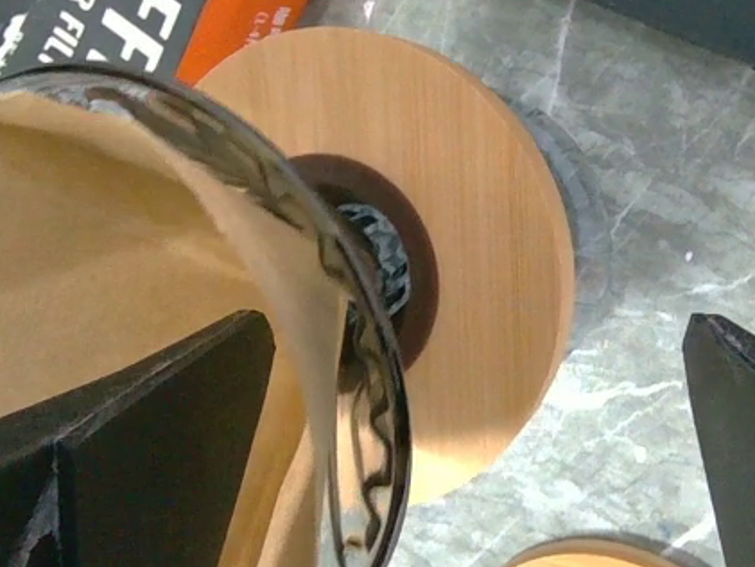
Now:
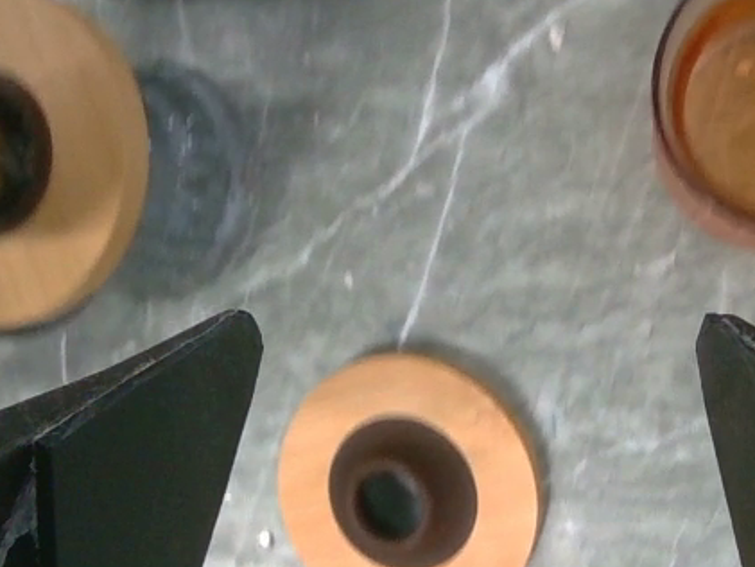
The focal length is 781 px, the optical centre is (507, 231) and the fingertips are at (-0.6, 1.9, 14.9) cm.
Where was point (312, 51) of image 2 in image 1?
[724, 173]
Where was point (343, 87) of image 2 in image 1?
[743, 239]
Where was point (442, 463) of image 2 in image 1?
out of view
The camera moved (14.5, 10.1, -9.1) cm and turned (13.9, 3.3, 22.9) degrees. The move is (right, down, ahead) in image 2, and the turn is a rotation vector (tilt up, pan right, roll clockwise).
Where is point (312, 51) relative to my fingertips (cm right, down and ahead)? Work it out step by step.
Same point in image 1: (724, 173)
Lens distortion: small
Corrected for the turn = (724, 173) rotated by (-13.9, -3.3, -22.9) degrees = (675, 288)
Disparity in x = 675 - 312 = 363 px
Pixels from centre = 675 - 507 = 168 px
Depth = (focal length · move right - pixels from centre · move ahead) / disparity = (781 · 14.5 - 168 · (-9.1)) / 363 = (11324.5 - (-1528.8)) / 363 = 12853.3 / 363 = 35.4 cm
Right of the camera = (x - centre x) · depth / focal length = (312 - 507) · 35.4 / 781 = -8.8 cm
Down from the camera = (y - centre y) · depth / focal length = (51 - 231) · 35.4 / 781 = -8.2 cm
Offset = (right, down, depth) - fingertips = (-8.8, -8.2, 35.4) - (-0.6, 1.9, 14.9) = (-8.2, -10.1, 20.5) cm
Between the fingers? no
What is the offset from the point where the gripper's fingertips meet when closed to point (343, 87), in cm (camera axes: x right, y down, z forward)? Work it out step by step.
Same point in image 1: (743, 239)
Lens distortion: small
Corrected for the turn = (743, 239) rotated by (-13.9, -3.3, -22.9) degrees = (721, 340)
Disparity in x = 721 - 343 = 378 px
Pixels from centre = 721 - 507 = 214 px
Depth = (focal length · move right - pixels from centre · move ahead) / disparity = (781 · 14.5 - 214 · (-9.1)) / 378 = (11324.5 - (-1947.4)) / 378 = 13271.9 / 378 = 35.1 cm
Right of the camera = (x - centre x) · depth / focal length = (343 - 507) · 35.1 / 781 = -7.4 cm
Down from the camera = (y - centre y) · depth / focal length = (87 - 231) · 35.1 / 781 = -6.5 cm
Offset = (right, down, depth) - fingertips = (-7.4, -6.5, 35.1) - (-0.6, 1.9, 14.9) = (-6.8, -8.4, 20.2) cm
Between the fingers? no
